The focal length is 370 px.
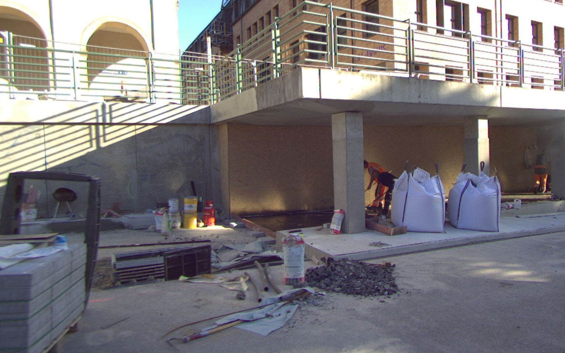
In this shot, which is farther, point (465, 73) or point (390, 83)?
point (465, 73)

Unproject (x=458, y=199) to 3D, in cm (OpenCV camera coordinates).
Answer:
(383, 49, 806)

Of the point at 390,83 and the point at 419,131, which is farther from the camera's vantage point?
the point at 419,131

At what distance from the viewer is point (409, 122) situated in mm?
13573

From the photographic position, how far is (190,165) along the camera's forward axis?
1067cm

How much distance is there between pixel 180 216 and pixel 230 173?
1722 millimetres

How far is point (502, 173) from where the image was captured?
16292 millimetres

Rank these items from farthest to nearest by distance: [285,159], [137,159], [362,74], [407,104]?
1. [285,159]
2. [137,159]
3. [407,104]
4. [362,74]

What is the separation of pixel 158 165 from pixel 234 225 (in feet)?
9.09

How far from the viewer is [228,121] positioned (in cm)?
1048

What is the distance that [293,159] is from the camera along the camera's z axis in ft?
37.5

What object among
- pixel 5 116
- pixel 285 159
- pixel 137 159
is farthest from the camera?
pixel 285 159

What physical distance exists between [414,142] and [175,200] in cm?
897

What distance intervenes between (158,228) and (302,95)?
469 centimetres

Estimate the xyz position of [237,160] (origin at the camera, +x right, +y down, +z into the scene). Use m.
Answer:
(-1.25, -0.43, 10.60)

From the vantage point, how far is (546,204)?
10.9m

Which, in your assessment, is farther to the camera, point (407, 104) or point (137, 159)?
point (137, 159)

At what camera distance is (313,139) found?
11.7 metres

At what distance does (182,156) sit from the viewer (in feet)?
34.5

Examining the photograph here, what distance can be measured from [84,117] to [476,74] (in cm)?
959

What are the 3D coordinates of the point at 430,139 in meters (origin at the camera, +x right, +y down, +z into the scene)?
(5.66, -1.36, 14.15)

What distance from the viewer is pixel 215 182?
11.0 m

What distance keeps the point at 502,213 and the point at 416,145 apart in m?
4.70
